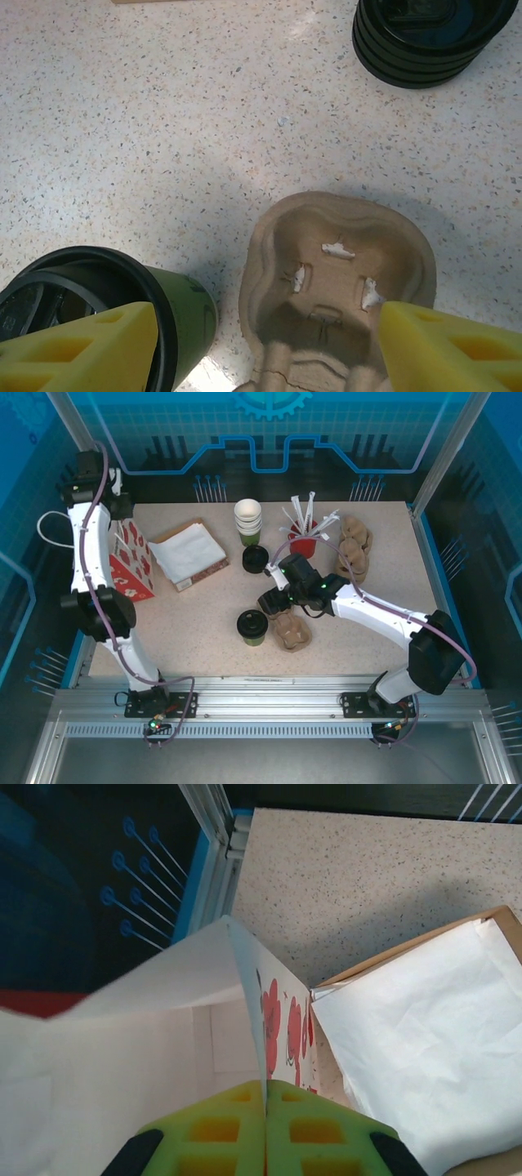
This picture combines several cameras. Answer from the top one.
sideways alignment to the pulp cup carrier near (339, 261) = right 5.2 cm
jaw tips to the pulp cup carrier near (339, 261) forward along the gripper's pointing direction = 11.3 cm
